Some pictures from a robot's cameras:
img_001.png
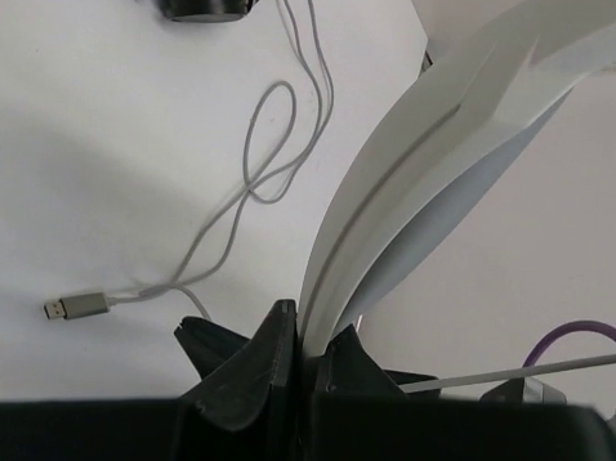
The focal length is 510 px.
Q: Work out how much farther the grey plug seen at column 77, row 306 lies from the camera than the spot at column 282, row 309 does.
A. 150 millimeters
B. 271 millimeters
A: B.
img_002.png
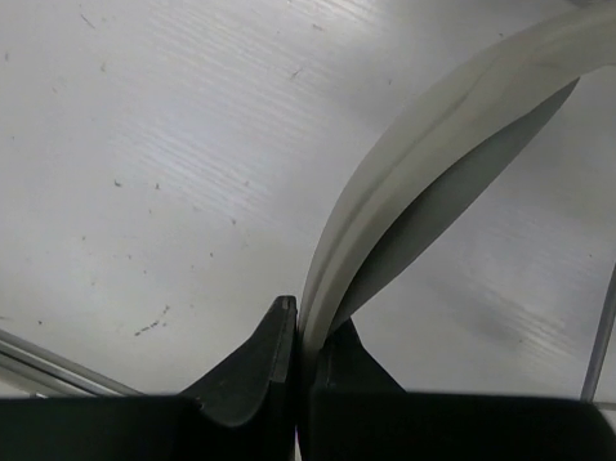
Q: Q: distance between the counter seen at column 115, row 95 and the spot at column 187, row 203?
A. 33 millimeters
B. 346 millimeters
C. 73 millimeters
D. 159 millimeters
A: C.
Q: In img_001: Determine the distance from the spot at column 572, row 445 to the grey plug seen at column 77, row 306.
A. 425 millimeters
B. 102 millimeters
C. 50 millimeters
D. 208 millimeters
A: A.
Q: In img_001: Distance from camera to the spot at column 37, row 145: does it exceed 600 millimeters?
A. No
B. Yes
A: A.
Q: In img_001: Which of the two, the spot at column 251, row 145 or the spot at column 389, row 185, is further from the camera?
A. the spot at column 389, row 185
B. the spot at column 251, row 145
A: B.
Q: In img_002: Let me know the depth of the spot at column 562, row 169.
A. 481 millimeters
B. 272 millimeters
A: B.
